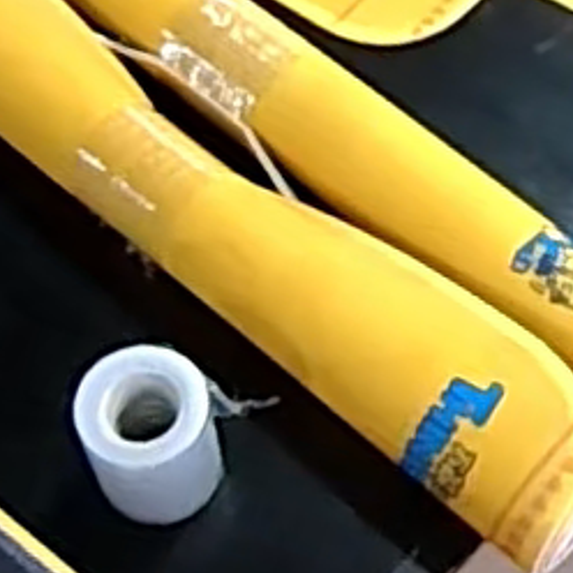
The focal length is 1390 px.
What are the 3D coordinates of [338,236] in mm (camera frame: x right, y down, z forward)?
(23, -22, 614)

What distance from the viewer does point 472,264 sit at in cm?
62.1

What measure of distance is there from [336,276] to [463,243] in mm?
62

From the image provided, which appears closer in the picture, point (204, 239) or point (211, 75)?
point (204, 239)

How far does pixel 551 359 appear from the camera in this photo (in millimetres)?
575

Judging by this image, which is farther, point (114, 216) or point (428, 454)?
point (114, 216)

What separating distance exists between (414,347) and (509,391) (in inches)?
1.80

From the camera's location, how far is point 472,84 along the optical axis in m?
0.733

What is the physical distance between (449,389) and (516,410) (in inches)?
1.15

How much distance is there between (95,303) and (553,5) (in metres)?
0.299

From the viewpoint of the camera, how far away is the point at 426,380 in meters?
0.585

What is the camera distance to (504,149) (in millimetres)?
710

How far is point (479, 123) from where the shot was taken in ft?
2.358

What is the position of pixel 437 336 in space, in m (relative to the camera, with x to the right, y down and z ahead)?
(0.065, 0.021, 0.590)

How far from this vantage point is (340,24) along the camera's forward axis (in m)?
0.745

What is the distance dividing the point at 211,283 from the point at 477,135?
179 millimetres

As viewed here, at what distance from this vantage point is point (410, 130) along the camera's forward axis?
2.161ft

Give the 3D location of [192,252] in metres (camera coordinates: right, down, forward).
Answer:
(-0.042, -0.015, 0.624)

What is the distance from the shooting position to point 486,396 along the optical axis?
576 millimetres

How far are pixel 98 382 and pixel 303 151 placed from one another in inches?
6.61
